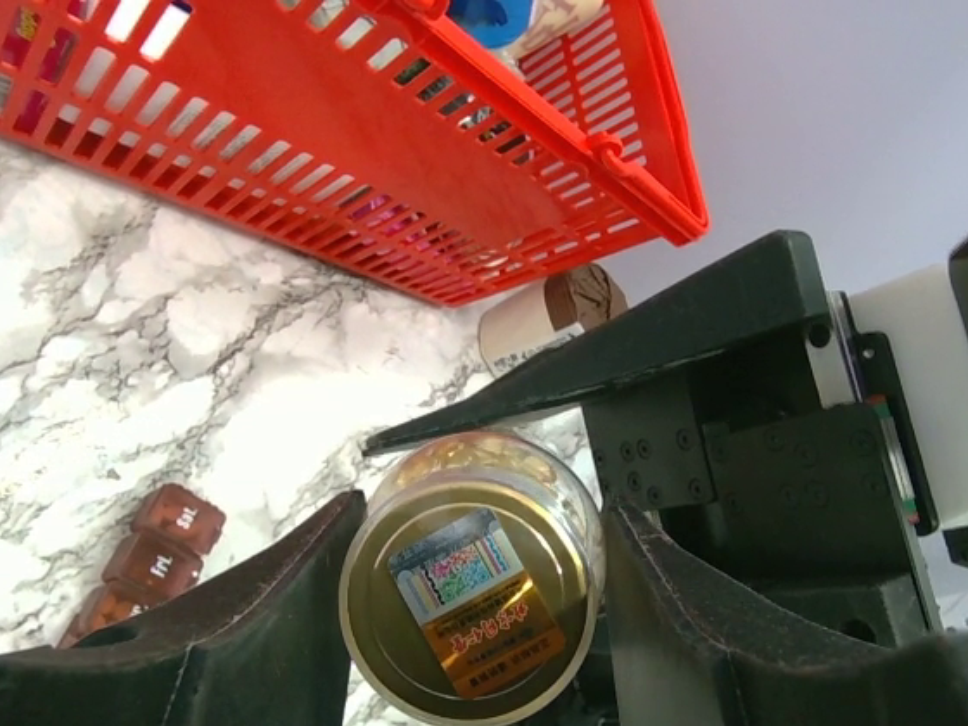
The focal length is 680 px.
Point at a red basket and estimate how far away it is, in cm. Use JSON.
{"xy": [360, 137], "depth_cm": 37.4}
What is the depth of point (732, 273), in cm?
15.7
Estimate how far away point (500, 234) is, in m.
0.494
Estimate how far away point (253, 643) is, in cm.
8.1
